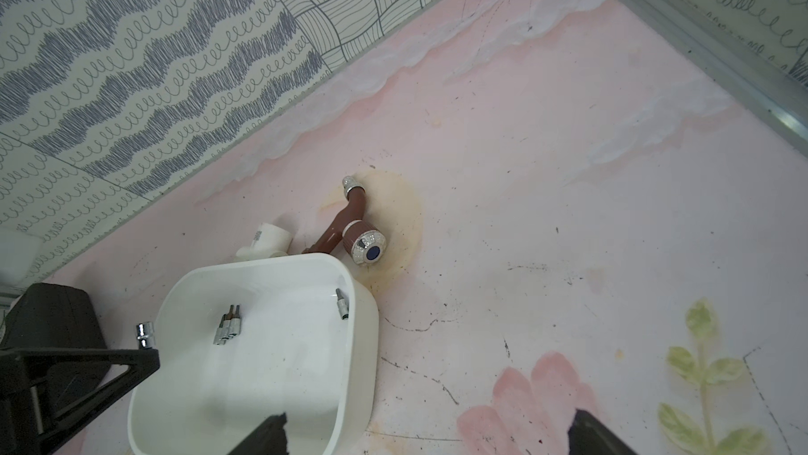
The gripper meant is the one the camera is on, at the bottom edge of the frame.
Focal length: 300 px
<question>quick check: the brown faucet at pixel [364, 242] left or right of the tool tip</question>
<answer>left</answer>
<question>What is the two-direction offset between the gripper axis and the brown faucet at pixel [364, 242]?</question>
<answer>left 6.0 cm / down 2.9 cm</answer>
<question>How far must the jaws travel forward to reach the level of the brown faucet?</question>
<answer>~20.1 cm</answer>
